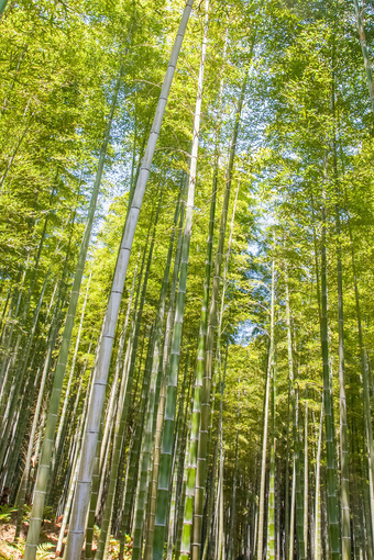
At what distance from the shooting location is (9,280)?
738 centimetres

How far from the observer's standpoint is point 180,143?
15.9 ft

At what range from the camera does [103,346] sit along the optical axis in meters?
2.52

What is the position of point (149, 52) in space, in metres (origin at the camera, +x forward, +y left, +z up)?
(4.27, 0.35, 2.16)

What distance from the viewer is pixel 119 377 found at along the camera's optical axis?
24.1ft

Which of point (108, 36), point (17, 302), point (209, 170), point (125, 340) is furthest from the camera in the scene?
point (17, 302)

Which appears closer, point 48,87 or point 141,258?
point 48,87

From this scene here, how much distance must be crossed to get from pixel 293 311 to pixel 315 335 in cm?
97

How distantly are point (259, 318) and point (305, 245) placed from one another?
3.48 m

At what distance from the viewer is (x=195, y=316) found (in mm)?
8140

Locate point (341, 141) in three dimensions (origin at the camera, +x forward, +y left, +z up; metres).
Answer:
(4.56, -1.55, 1.41)

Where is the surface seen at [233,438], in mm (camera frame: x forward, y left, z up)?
(12475, -1218, -3952)

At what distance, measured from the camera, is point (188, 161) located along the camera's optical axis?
13.6 feet

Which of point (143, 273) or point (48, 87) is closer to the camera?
point (48, 87)

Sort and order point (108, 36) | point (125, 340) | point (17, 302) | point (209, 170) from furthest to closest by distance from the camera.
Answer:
point (17, 302), point (125, 340), point (209, 170), point (108, 36)

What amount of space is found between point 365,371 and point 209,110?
310cm

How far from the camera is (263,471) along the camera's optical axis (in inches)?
307

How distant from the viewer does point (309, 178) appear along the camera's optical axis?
15.4 ft

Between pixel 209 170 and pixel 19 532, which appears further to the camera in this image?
pixel 19 532

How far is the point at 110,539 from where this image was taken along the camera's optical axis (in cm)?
809

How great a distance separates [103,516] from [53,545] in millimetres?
1308

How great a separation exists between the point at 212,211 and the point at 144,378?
12.5ft

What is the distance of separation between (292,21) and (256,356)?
25.6 ft
